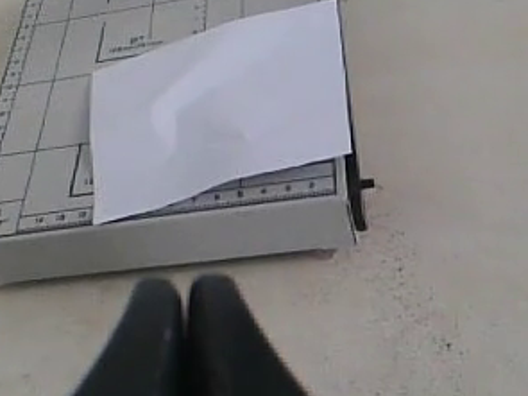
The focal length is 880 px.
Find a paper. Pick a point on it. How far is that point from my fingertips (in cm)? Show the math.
Where the fingertips would meet: pixel (184, 337), depth ≈ 12.0 cm
Paper: pixel (237, 101), depth ≈ 40.2 cm
Ahead = object depth − fingertip depth = 40.2 − 12.0 = 28.2 cm
Right of the fingertips ≈ 2.3 cm
Down from the fingertips ≈ -3.3 cm
Total distance = √(ahead² + right² + down²) = √(28.2² + 2.3² + (-3.3)²) = 28.5 cm
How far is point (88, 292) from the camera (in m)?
0.402
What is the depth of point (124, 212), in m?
0.377
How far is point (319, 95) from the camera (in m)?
0.391
